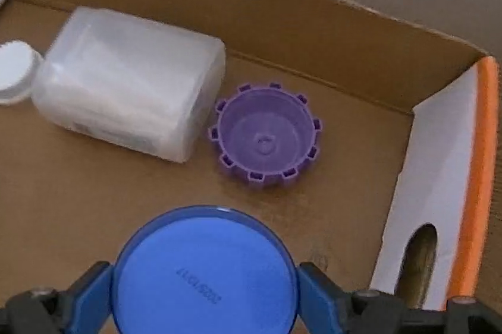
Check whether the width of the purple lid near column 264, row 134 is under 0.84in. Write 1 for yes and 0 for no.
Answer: 0
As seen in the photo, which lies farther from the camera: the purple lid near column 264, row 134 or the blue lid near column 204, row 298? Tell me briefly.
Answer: The purple lid is more distant.
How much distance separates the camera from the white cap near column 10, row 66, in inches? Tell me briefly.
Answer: About 9.6in.
